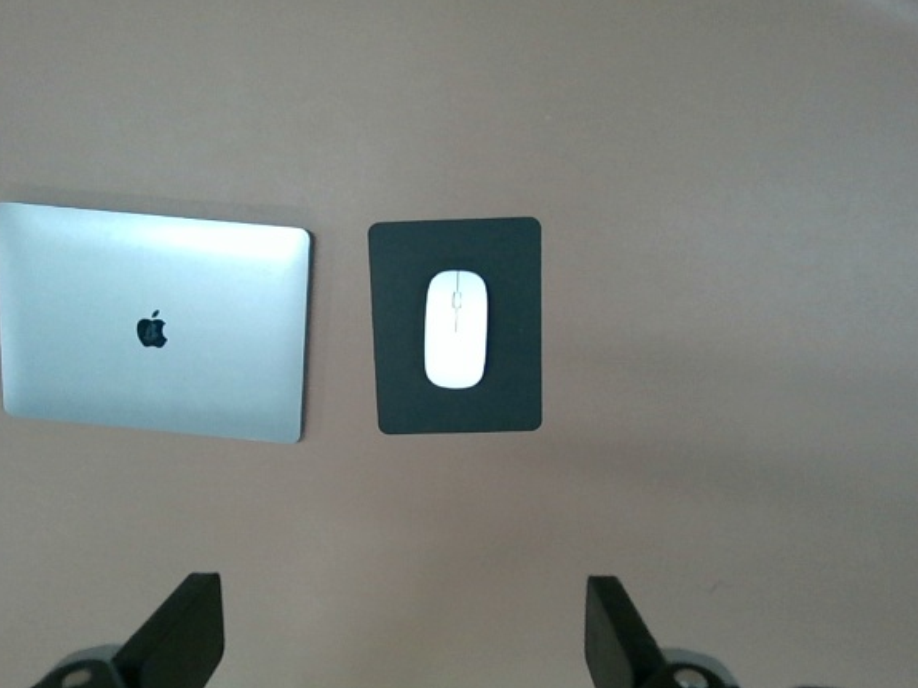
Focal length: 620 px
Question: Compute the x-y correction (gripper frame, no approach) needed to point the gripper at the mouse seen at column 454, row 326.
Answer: 2.1 centimeters to the right, 7.0 centimeters up

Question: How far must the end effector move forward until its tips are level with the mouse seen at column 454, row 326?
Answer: 42.9 centimeters

